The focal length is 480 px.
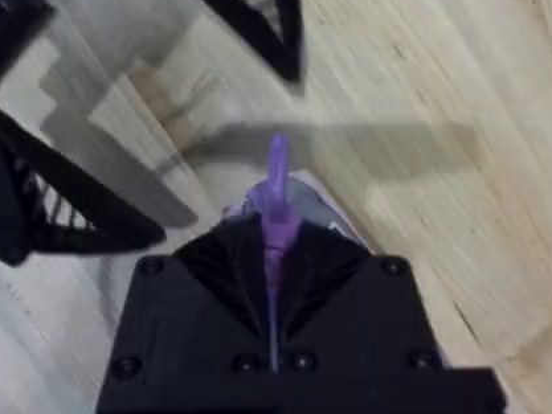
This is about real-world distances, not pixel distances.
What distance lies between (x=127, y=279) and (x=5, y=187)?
13.6 cm

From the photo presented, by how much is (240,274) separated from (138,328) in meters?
0.04

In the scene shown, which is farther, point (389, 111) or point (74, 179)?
point (389, 111)

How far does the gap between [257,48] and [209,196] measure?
0.371 ft

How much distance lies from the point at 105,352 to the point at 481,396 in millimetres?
260

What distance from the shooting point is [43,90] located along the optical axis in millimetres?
293

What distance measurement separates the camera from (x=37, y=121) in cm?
29.5

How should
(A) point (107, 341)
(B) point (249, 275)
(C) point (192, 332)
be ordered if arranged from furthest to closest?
(A) point (107, 341)
(B) point (249, 275)
(C) point (192, 332)

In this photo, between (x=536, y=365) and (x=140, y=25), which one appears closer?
(x=140, y=25)

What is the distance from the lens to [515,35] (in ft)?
0.96

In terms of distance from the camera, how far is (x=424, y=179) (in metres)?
0.30

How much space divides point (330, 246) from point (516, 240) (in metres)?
0.18

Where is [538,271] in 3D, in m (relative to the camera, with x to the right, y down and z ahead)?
(0.165, 0.041, 0.310)

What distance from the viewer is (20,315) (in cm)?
30.8

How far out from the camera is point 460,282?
1.017ft

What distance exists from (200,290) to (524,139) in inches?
9.46

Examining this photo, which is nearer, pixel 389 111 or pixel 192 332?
pixel 192 332

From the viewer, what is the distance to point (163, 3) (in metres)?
0.29

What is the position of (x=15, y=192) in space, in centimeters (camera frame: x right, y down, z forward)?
(-10.0, -0.6, 18.4)

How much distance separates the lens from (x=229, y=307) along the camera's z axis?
0.15 m

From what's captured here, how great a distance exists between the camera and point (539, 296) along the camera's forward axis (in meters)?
0.31

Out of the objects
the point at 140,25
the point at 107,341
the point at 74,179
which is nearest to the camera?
the point at 74,179

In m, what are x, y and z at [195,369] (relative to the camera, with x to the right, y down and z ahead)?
(-0.021, 0.042, 0.126)
